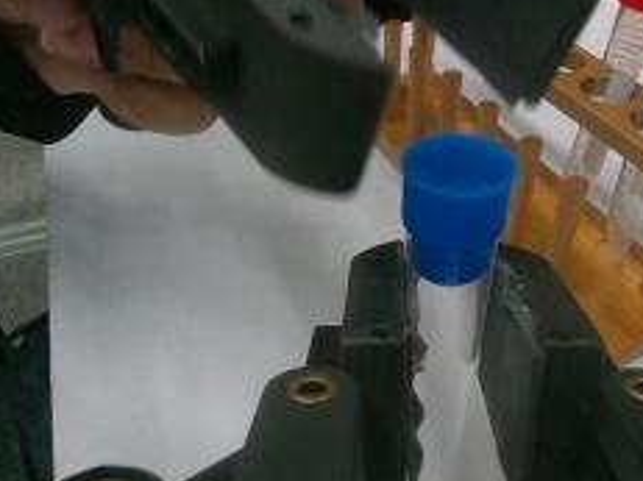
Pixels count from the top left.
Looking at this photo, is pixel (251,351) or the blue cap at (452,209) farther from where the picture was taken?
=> pixel (251,351)
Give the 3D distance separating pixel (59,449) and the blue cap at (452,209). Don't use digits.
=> twenty-two centimetres
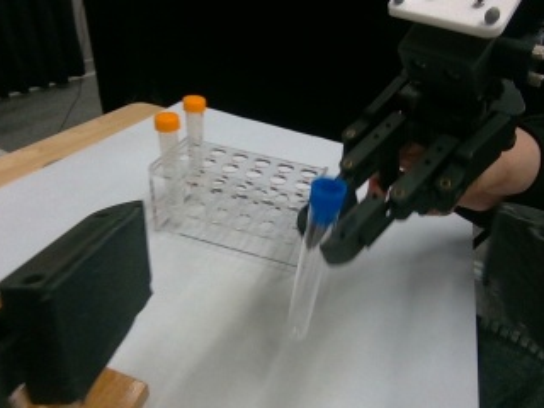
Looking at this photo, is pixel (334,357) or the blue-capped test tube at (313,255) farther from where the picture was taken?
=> pixel (334,357)
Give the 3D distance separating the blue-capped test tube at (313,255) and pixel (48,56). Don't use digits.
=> two hundred fifty-eight centimetres
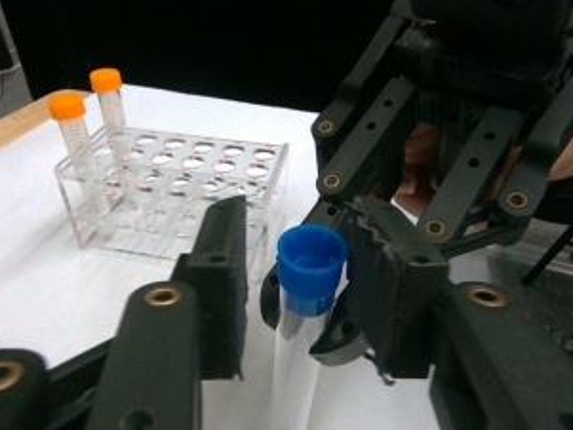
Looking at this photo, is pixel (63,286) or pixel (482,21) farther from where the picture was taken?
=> pixel (63,286)
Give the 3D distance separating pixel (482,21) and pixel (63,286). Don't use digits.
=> twenty-nine centimetres
